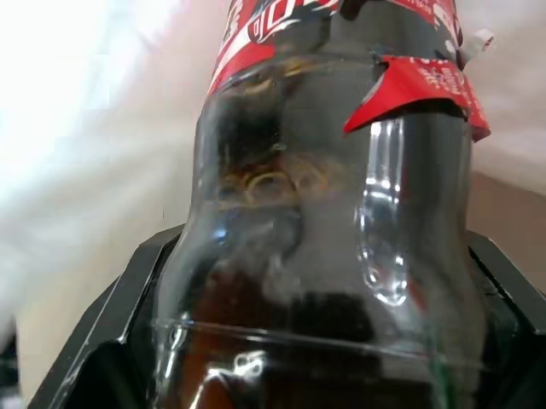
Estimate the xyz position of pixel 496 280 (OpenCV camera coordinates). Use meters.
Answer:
(0.045, 0.015, 0.066)

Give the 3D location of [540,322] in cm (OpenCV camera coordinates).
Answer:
(4.8, 2.1, 5.8)

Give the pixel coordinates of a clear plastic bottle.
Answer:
(328, 221)

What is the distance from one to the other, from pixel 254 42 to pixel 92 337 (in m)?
0.064

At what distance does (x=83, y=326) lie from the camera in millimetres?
60

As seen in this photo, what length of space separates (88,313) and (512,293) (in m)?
0.080

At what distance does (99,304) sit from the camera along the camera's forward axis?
6.3 cm

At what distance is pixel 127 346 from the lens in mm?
58

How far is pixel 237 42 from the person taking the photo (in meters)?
0.072

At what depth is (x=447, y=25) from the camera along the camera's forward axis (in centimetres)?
6.8

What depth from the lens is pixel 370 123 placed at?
2.30 inches

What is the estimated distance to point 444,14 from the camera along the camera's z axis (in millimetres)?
68

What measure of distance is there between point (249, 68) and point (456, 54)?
0.138 feet

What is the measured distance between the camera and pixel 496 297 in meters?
0.065
